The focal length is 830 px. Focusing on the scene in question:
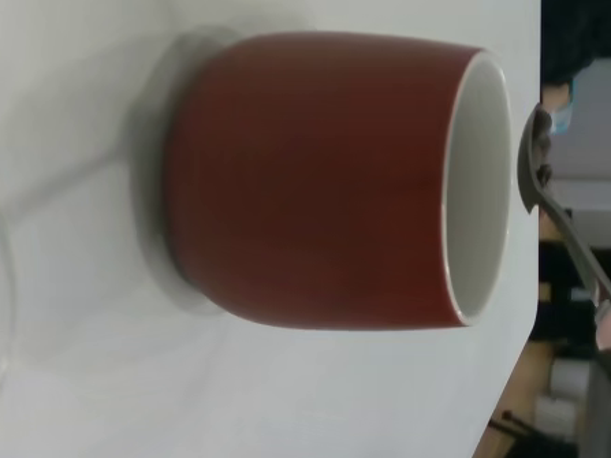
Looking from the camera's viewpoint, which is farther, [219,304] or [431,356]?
[431,356]

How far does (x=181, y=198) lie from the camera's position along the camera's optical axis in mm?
239

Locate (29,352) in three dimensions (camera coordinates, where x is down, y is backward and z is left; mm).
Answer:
(30, -213, 68)

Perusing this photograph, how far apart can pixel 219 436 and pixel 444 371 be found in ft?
0.910

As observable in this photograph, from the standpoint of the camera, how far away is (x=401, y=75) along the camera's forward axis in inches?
8.70

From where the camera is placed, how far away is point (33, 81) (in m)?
0.207

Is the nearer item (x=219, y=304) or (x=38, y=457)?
(x=38, y=457)

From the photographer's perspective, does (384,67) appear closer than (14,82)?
No

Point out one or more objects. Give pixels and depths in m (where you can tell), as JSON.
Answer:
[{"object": "red cup", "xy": [320, 177], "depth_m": 0.217}, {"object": "spoon", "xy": [555, 213]}]

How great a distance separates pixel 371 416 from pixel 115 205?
232mm

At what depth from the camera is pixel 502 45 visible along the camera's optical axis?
62.7cm

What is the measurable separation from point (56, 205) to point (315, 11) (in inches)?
6.43

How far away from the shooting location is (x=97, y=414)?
238 mm

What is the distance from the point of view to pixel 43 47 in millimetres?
209

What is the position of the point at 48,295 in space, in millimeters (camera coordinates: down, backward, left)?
(17, -217, 64)

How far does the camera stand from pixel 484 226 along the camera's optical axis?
0.272m

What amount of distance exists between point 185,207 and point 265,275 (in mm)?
30

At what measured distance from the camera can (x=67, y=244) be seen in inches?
8.72
